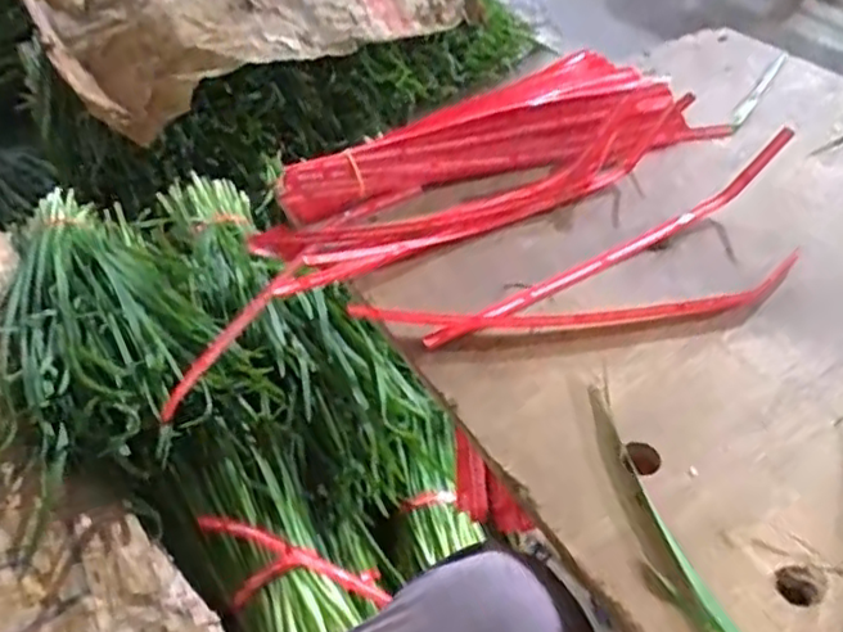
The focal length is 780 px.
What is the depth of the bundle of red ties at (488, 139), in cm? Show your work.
Edge pixels: (250, 248), (670, 81)
Physical size: about 35.3 cm
Size in the image = sqrt((670 - 250)^2 + (248 - 81)^2) = 452 px
Distance from the camera = focal length * physical size / size in the image = 780 * 35.3 / 452 = 60.9 cm
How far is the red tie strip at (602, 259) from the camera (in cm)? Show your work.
Edge pixels: (425, 347), (793, 131)
Physical size: about 29.4 cm
Size in the image = sqrt((793 - 425)^2 + (347 - 131)^2) = 427 px
Distance from the camera = focal length * physical size / size in the image = 780 * 29.4 / 427 = 53.7 cm
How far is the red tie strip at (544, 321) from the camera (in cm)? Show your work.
Edge pixels: (350, 315), (794, 261)
Physical size: about 29.7 cm
Size in the image = sqrt((794 - 350)^2 + (315 - 261)^2) = 447 px
Distance from the camera = focal length * physical size / size in the image = 780 * 29.7 / 447 = 51.8 cm
